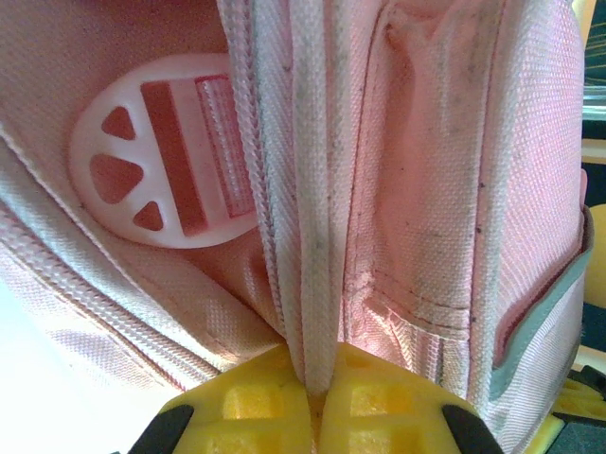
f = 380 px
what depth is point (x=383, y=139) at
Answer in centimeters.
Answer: Looks like 10 centimeters.
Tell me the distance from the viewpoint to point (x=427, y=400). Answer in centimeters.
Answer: It's about 7 centimeters away.
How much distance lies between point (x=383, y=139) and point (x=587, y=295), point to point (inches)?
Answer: Around 28 inches, point to point.
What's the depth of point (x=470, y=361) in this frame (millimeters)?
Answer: 99 millimeters, roughly.
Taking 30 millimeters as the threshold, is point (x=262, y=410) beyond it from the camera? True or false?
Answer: true
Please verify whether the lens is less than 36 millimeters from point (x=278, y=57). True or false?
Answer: false
